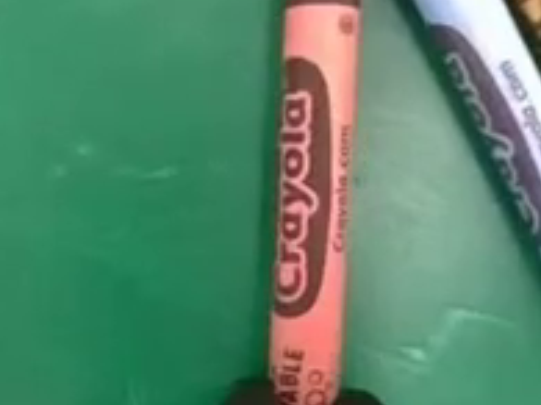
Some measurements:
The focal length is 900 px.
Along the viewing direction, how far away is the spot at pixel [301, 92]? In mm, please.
Maybe 93 millimeters.
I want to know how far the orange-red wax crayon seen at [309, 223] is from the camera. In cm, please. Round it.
Around 9 centimeters.
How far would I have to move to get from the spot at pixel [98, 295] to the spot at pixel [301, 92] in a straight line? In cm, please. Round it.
The distance is about 3 centimeters.
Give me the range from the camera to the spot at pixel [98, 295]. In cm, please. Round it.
Depth: 10 centimeters.
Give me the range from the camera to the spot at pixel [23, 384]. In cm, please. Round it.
10 centimeters.
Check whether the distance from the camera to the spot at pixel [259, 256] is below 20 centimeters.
yes
